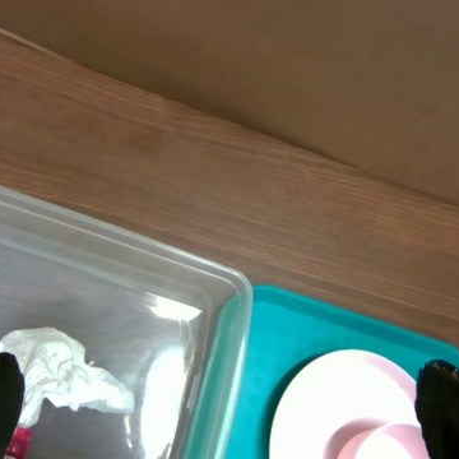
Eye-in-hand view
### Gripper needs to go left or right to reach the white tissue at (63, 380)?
Left

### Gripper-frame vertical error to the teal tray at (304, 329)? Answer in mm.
210 mm down

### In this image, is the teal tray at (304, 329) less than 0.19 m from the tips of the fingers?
No

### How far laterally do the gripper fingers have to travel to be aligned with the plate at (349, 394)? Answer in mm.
130 mm right

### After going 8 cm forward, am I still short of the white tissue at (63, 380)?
Yes

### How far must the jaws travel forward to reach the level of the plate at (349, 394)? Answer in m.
0.231 m

